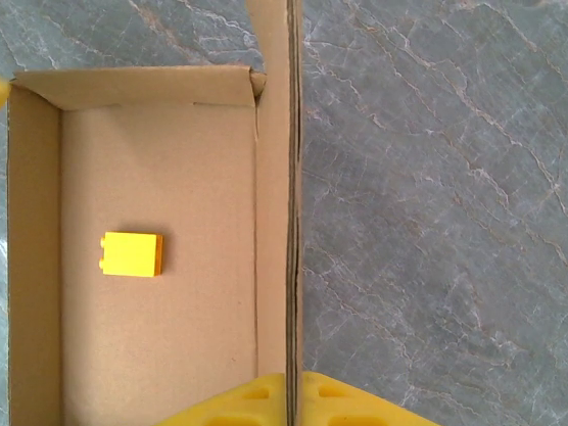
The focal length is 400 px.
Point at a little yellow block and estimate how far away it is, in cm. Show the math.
Pixel: (131, 254)
Edge pixels: (105, 253), (161, 256)
Size in the image = √((161 - 105)² + (256 - 253)²) = 56 px
True size ≈ 4.1 cm
Distance from the camera = focal length × true size / size in the image = 400 × 4.1 / 56 = 29.3 cm
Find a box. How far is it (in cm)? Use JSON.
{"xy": [183, 153], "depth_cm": 30.8}
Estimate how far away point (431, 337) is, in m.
0.318
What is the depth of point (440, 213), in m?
0.320
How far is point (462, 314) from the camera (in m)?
0.319
